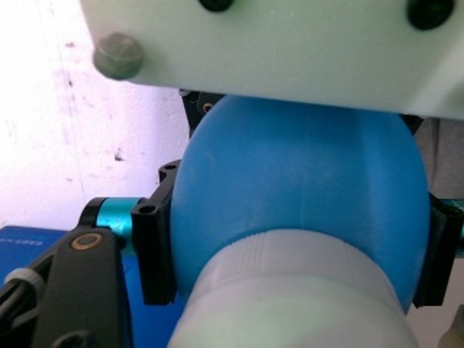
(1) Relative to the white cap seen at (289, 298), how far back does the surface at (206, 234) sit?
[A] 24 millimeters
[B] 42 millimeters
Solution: A
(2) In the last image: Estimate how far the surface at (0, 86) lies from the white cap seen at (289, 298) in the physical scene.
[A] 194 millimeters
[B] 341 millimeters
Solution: B
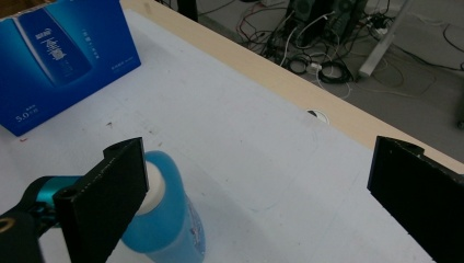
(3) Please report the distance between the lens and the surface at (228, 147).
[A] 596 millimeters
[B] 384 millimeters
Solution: B
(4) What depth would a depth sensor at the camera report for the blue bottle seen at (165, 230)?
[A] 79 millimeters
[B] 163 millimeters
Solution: B
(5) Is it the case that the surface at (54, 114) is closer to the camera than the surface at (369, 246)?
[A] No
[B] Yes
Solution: A
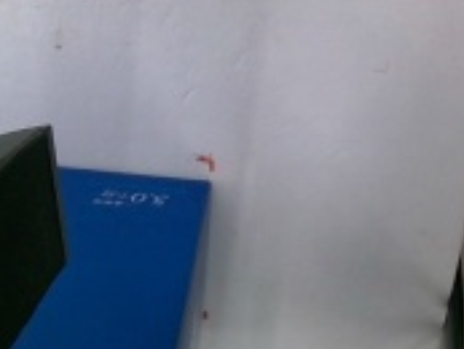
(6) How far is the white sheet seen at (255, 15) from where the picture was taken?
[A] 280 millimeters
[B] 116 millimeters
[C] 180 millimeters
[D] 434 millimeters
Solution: A
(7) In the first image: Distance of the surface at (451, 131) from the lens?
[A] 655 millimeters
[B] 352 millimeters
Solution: B
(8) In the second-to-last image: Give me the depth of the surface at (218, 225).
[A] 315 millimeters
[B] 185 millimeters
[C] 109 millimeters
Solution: A
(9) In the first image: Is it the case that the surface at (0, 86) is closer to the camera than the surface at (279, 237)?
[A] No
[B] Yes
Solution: A
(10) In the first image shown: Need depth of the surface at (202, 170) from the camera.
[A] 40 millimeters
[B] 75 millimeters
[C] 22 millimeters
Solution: B
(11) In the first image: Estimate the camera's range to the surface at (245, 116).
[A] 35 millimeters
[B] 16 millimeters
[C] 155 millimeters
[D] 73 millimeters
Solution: D
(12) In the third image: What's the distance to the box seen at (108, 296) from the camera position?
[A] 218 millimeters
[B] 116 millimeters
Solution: A
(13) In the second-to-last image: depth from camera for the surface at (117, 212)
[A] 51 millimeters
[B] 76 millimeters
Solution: B
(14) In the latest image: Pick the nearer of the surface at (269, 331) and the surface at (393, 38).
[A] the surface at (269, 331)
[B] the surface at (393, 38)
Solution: B
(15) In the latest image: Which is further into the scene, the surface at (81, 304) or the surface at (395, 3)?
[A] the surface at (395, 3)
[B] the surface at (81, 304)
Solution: A
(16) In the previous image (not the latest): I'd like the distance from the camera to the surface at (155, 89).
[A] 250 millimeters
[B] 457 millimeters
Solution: B
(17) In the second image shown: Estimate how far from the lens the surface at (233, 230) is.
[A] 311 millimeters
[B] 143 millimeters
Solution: A
